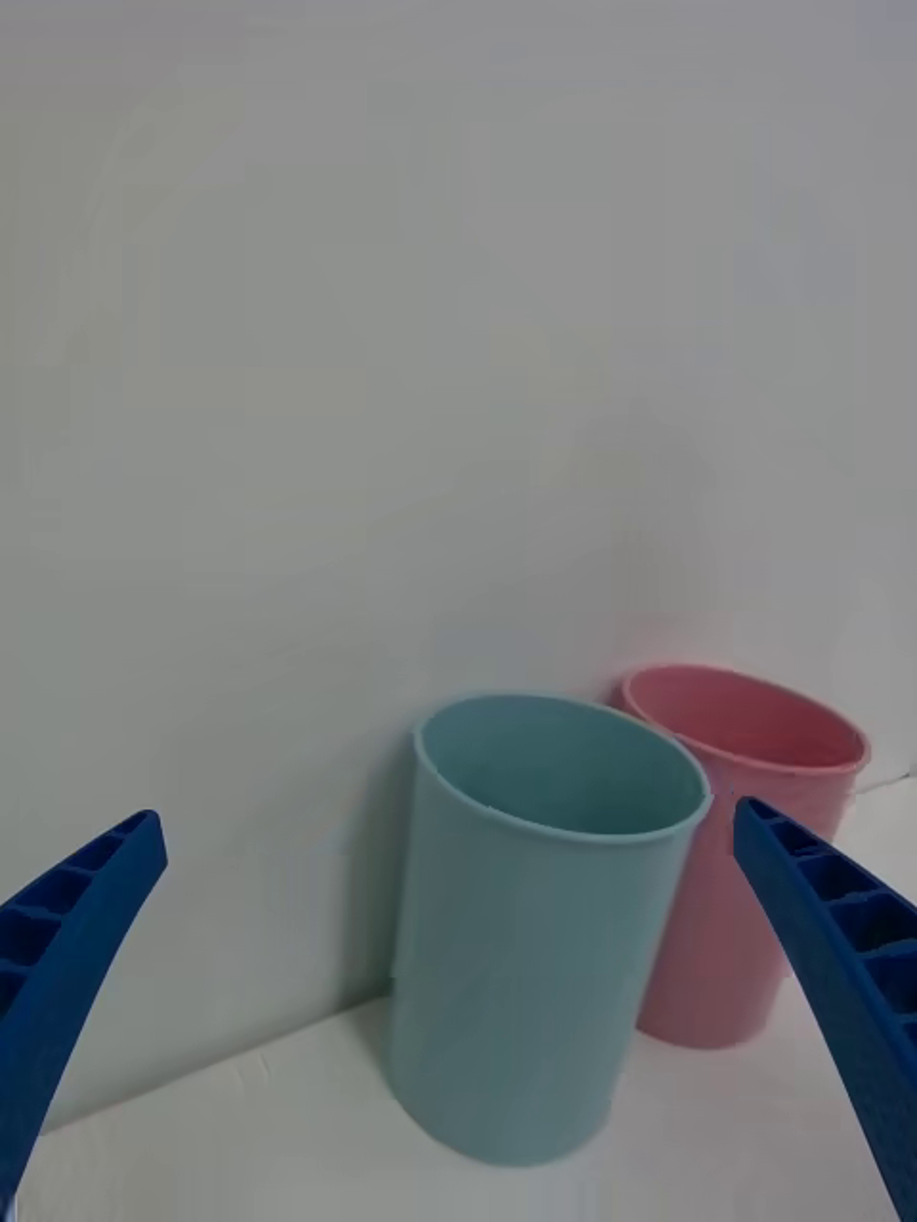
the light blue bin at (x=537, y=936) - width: 0.14 meters
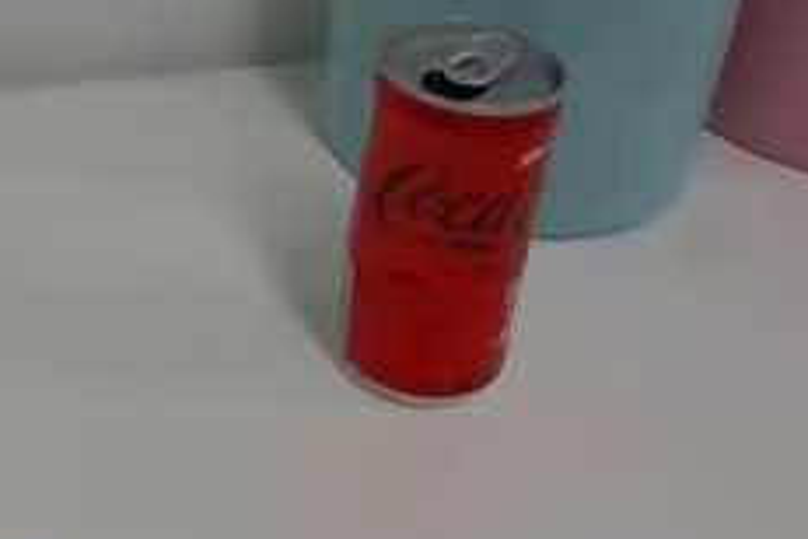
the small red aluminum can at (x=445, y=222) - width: 0.05 meters
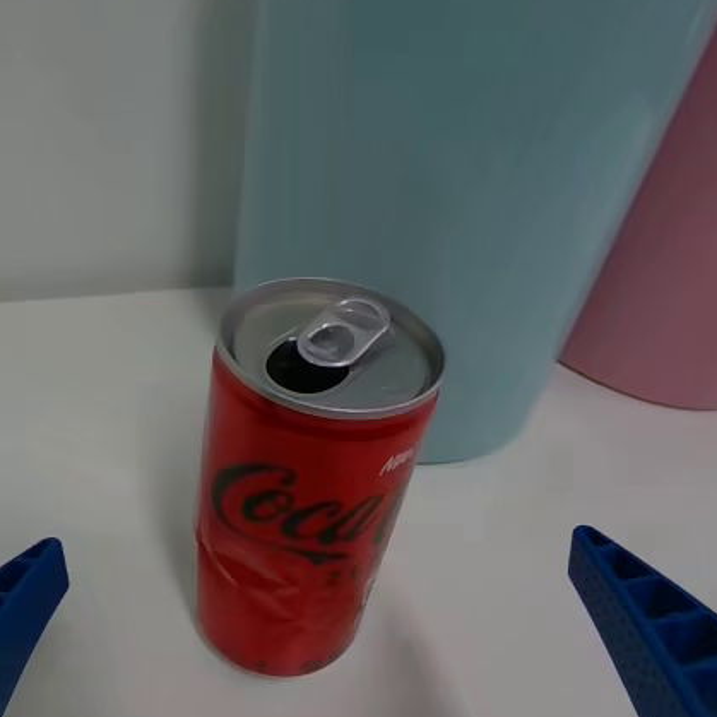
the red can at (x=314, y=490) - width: 0.05 meters
